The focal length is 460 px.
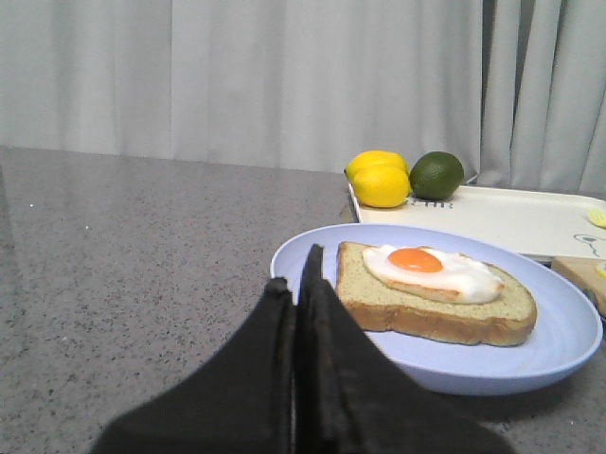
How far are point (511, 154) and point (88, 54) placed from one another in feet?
2.33

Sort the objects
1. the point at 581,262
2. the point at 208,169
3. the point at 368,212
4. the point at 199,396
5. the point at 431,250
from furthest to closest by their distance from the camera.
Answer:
1. the point at 208,169
2. the point at 368,212
3. the point at 581,262
4. the point at 431,250
5. the point at 199,396

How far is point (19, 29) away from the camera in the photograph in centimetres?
72.8

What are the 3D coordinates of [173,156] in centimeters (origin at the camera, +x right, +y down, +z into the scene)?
(-22.1, -8.4, 79.1)

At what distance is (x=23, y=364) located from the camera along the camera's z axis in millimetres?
260

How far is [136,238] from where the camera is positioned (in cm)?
44.7

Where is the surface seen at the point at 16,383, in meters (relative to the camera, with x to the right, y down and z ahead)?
(-0.150, 0.093, 0.245)

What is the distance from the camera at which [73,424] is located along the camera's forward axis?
222 millimetres

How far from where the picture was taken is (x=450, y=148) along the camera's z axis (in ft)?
2.59

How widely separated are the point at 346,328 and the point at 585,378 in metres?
0.28

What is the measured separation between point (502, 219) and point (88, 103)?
654 mm

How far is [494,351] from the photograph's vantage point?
30.3cm

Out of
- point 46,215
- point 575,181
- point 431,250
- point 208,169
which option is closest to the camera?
point 431,250

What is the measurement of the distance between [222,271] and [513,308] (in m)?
0.22

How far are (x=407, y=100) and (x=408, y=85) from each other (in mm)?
24

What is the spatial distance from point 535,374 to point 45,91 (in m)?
0.80

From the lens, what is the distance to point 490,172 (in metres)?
0.80

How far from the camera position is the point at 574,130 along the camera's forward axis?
77.7cm

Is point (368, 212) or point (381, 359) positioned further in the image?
point (368, 212)

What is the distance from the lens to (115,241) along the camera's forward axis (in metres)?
0.43

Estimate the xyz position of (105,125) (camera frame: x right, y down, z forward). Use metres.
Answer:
(-0.328, -0.134, 0.774)

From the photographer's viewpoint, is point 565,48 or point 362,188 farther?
point 565,48

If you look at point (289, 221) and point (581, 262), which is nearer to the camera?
point (581, 262)
